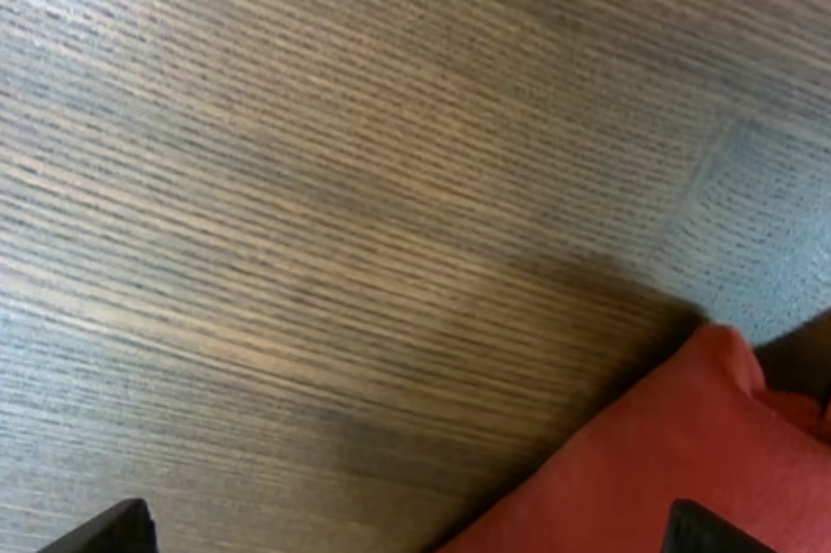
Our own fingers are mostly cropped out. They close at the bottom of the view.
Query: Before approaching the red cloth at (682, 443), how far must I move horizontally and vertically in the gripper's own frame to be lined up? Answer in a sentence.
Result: The alignment correction needed for the red cloth at (682, 443) in gripper coordinates is 0.064 m right and 0.022 m down.
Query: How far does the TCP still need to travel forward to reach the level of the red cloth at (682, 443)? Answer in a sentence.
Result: Projected onto the approach axis, the distance from the fingertips to the red cloth at (682, 443) comes to 0.049 m.
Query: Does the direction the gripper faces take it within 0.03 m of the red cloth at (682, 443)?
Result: No.
